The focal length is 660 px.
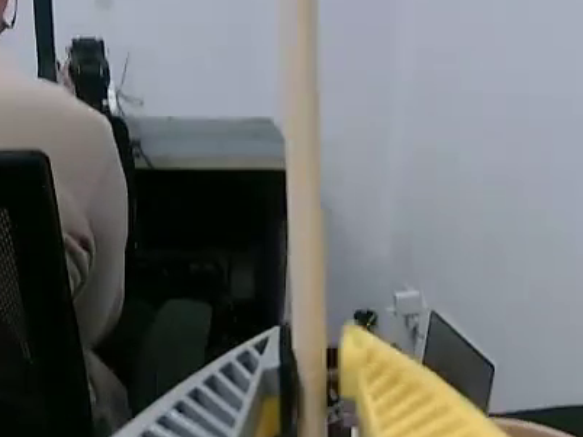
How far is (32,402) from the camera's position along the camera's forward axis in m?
0.545

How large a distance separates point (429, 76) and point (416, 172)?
201 mm

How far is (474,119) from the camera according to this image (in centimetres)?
115.1

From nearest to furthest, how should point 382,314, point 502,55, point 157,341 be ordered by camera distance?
point 157,341 < point 502,55 < point 382,314

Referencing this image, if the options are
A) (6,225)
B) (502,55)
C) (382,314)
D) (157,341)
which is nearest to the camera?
(6,225)

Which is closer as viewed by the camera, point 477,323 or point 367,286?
point 477,323

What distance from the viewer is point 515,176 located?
1049mm

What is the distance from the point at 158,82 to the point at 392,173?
0.602 m

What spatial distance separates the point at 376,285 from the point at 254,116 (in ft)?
1.699

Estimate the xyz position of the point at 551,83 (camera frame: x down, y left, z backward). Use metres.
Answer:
(-0.197, -0.381, -0.950)

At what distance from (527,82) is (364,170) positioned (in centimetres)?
59.7

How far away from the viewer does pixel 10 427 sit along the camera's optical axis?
550 millimetres

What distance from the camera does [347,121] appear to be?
1.565 meters

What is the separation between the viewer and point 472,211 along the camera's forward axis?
118.4 centimetres

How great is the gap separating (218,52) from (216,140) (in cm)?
22.7

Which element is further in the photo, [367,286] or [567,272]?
[367,286]

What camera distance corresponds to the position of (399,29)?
4.544ft

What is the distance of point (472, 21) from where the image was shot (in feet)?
3.732

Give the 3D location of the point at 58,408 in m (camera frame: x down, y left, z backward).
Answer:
(0.155, 0.190, -0.552)

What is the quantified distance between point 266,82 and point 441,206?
0.579 m

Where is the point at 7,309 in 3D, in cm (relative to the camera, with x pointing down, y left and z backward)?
(6.8, 21.0, -50.4)

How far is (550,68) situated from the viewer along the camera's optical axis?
3.111 feet

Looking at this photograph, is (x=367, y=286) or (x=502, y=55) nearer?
(x=502, y=55)
